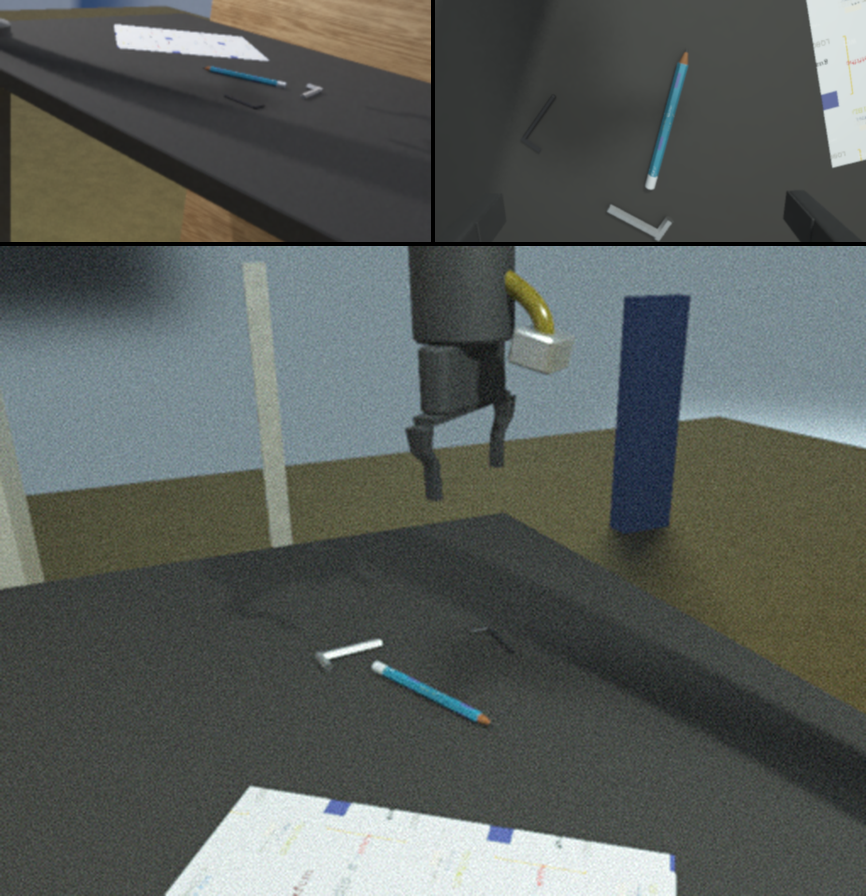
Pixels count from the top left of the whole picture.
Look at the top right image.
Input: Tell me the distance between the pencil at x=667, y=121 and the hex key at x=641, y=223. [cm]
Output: 11.9 centimetres
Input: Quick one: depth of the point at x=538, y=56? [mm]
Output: 276 millimetres
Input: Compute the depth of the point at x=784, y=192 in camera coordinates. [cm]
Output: 31.9 centimetres
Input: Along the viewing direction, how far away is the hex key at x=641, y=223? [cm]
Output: 32.1 centimetres
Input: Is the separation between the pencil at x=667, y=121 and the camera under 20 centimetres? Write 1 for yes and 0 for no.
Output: 0
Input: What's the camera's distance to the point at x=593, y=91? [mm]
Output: 286 millimetres
